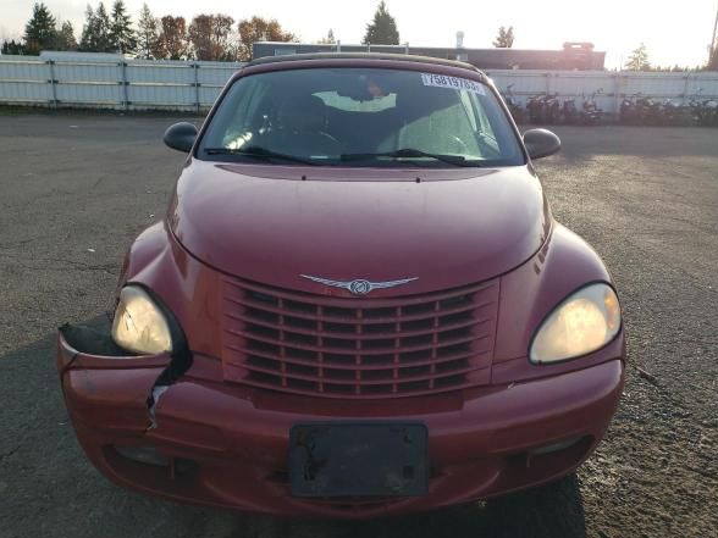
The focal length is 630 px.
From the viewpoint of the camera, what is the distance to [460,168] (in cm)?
282

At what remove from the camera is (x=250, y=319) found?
197 cm

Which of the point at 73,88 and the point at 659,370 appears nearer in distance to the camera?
the point at 659,370

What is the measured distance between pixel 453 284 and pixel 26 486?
5.91ft

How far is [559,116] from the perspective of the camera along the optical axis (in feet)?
73.5

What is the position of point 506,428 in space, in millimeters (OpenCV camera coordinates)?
(434, 472, 1857)

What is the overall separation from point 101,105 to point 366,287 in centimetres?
2425

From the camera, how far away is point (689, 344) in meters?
3.71

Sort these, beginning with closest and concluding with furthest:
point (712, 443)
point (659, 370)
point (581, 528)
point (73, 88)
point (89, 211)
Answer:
1. point (581, 528)
2. point (712, 443)
3. point (659, 370)
4. point (89, 211)
5. point (73, 88)

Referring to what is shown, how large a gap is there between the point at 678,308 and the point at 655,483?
2.22m

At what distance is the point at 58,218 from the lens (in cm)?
672

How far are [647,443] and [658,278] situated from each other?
8.60 feet

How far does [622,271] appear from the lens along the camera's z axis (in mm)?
5154

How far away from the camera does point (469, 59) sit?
91.5ft

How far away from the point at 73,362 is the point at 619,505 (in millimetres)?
1994

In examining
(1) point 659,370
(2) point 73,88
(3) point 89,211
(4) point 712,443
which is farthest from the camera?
(2) point 73,88

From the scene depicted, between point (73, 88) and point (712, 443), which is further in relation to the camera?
point (73, 88)

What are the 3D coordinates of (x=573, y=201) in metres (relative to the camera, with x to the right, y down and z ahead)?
(2.80, -0.88, 8.22)

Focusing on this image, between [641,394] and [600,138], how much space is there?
639 inches

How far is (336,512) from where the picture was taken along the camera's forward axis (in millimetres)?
1896

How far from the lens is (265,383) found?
76.7 inches

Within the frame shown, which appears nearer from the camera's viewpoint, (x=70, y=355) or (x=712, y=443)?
(x=70, y=355)

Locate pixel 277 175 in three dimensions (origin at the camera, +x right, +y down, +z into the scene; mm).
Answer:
(-337, -391, 2639)
